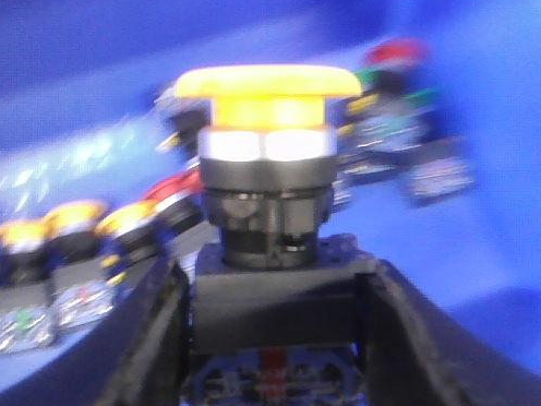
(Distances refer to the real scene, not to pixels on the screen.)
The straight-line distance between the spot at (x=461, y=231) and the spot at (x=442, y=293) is 0.046 m.
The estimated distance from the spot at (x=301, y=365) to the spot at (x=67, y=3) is 0.302 m.
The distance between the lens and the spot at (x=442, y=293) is 0.369 m.
